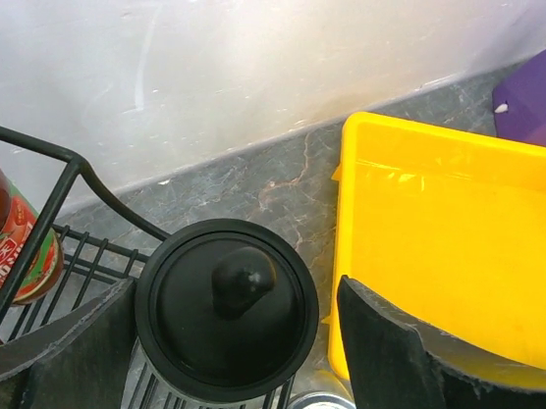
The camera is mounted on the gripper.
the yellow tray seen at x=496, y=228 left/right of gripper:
right
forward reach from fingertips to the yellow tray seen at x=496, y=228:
21.1 cm
